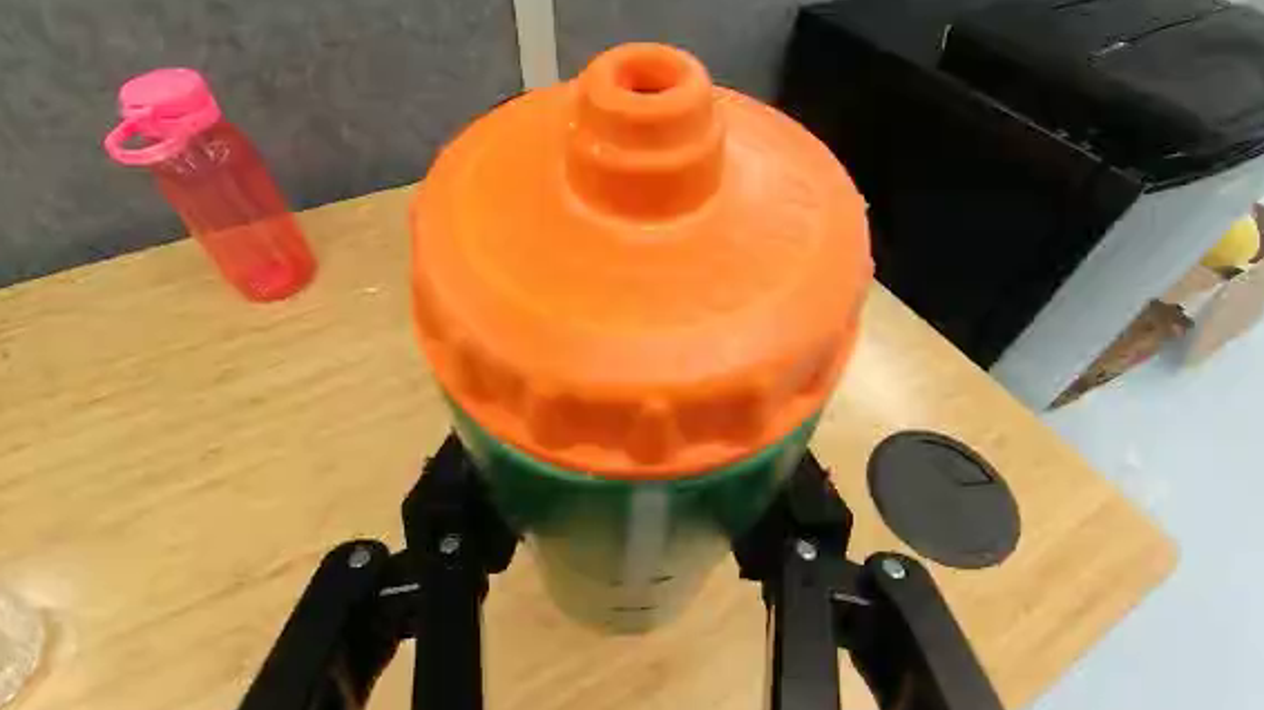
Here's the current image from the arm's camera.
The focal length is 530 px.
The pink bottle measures 7.0 centimeters across.
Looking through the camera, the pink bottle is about 33.8 centimeters away.
